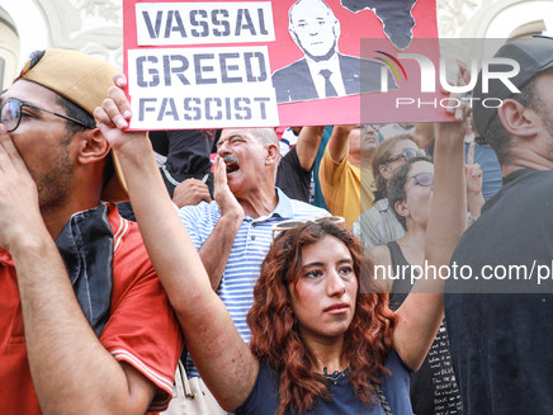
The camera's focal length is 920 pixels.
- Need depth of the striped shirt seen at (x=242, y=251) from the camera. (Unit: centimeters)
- Approx. 236 cm.
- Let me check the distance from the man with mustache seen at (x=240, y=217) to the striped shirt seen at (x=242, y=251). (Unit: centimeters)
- Approx. 9 cm.
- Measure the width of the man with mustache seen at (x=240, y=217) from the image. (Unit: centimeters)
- Approx. 38 cm.
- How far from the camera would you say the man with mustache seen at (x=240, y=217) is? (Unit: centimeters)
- Approx. 234 cm.
